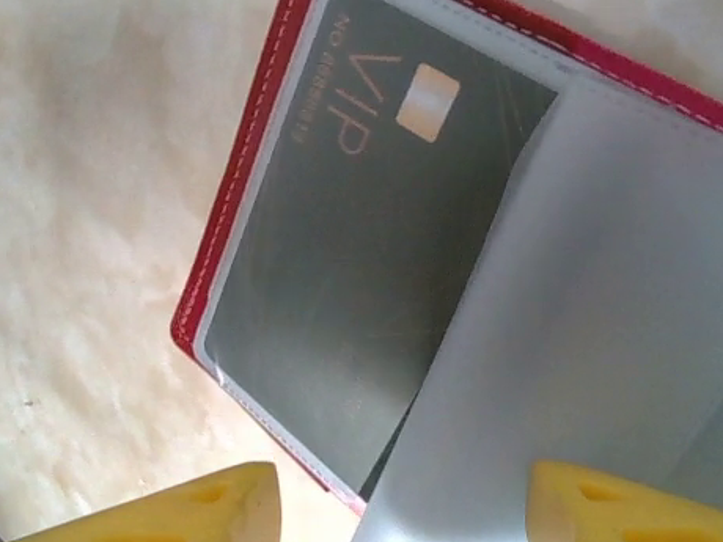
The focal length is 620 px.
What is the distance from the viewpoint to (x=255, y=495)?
0.273 ft

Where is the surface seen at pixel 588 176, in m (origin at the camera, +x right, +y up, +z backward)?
(0.029, 0.012, -0.078)

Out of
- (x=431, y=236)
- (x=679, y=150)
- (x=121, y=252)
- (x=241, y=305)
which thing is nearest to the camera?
(x=679, y=150)

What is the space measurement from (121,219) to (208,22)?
6.3 cm

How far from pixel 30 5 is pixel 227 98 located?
0.090 m

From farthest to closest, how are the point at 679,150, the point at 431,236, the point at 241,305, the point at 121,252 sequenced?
the point at 121,252 > the point at 241,305 > the point at 431,236 > the point at 679,150

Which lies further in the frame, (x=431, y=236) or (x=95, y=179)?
(x=95, y=179)

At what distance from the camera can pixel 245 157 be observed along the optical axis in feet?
0.452

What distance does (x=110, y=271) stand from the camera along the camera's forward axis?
18.5cm

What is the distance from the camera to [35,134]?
0.199m

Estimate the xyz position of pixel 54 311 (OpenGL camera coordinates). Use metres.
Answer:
(-0.101, -0.013, -0.210)

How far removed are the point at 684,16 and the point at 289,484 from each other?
0.130m

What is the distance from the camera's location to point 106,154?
0.177m

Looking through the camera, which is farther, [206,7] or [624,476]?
[206,7]

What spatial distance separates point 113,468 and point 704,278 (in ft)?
0.618

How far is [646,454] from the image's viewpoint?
85mm

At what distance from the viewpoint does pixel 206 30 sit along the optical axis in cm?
14.5

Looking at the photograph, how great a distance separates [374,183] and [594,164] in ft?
0.143

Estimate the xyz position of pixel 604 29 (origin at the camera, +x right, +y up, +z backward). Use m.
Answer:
(0.038, 0.038, -0.093)

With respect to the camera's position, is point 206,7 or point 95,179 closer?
point 206,7

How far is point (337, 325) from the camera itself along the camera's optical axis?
0.398ft

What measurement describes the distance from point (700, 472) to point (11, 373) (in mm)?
234

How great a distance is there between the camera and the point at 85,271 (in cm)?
19.4
